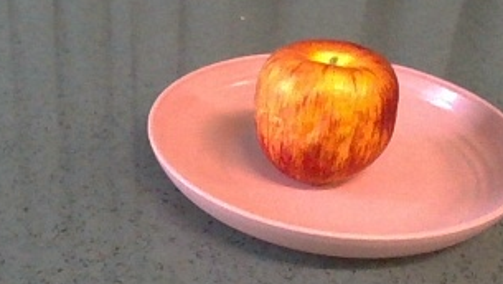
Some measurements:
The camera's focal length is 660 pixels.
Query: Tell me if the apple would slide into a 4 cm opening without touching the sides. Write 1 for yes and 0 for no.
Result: 0
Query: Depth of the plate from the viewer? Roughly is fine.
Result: About 33 cm.
